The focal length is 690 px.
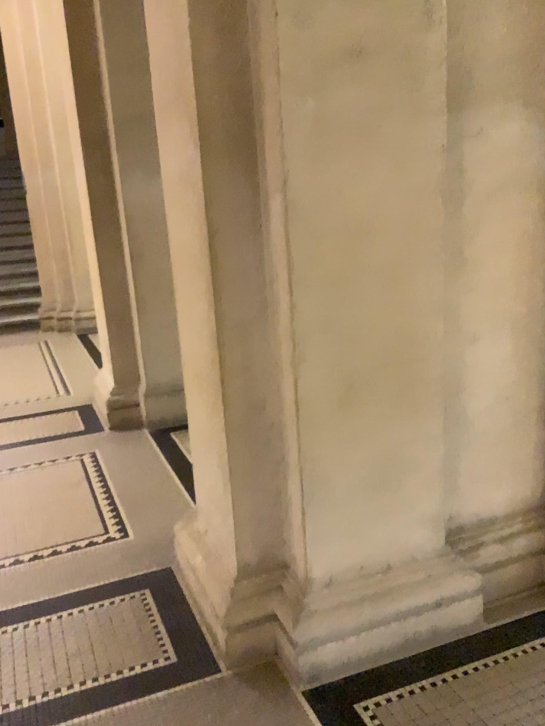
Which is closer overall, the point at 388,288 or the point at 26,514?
the point at 388,288

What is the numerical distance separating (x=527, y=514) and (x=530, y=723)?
33.0 inches

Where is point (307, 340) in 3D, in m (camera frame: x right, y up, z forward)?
(0.10, 0.07, 2.06)

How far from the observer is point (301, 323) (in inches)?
80.9

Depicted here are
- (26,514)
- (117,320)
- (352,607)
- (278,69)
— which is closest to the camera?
(278,69)

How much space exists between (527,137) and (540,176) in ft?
0.46

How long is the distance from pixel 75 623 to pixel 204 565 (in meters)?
0.52

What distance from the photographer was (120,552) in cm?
304

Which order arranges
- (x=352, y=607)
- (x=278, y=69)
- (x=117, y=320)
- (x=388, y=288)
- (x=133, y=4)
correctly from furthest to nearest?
(x=117, y=320), (x=133, y=4), (x=352, y=607), (x=388, y=288), (x=278, y=69)

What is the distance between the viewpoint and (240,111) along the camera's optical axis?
2.01m

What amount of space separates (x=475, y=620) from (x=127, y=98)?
136 inches

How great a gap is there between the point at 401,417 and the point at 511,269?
65cm

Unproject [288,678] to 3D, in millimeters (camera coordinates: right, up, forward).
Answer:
(51, -1009, 2201)

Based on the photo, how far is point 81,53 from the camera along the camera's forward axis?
4189 millimetres

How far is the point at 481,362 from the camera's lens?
241 centimetres

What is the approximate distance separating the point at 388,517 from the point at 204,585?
76cm

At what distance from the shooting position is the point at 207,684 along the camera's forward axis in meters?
2.21

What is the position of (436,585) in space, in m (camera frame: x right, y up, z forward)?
(0.56, -0.76, 2.34)

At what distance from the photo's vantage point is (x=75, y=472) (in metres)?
3.94

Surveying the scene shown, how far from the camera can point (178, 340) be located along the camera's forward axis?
96.0 inches

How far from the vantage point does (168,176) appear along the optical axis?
84.6 inches

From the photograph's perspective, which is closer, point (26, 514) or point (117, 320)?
point (26, 514)
